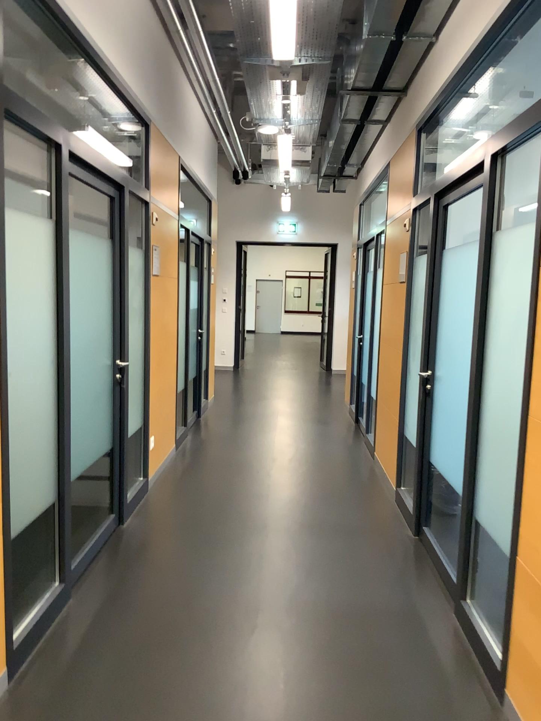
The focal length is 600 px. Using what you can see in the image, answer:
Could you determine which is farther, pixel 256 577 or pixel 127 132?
pixel 127 132

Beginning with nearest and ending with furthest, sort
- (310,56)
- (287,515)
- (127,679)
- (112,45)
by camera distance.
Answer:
1. (127,679)
2. (112,45)
3. (287,515)
4. (310,56)

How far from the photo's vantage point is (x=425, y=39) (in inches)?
137

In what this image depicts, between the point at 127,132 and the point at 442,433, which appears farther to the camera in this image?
the point at 127,132

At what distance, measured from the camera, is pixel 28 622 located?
2377mm

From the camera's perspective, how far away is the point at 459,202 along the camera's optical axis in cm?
306

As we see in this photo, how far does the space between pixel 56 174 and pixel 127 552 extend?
2.05 m

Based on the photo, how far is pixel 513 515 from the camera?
2102 mm

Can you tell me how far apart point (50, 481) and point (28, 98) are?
1516 millimetres

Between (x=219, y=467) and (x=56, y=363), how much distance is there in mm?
2656

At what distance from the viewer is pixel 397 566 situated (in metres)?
3.26

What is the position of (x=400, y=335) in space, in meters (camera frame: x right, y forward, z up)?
(0.92, 4.31, 0.17)

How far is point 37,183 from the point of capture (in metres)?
2.25

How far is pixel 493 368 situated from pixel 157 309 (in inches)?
105

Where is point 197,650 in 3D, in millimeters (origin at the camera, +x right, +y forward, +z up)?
(-303, 2445, -1189)

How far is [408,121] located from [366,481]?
266 cm

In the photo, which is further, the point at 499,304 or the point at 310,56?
the point at 310,56

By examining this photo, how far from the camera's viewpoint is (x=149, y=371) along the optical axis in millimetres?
4383

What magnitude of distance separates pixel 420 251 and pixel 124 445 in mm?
2213

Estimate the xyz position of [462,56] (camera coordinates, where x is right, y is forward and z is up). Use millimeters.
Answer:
(910, 2873, 1444)

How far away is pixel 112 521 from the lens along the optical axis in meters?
3.58

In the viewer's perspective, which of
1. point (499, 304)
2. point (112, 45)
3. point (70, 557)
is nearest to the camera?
point (499, 304)

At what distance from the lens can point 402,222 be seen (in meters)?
4.20
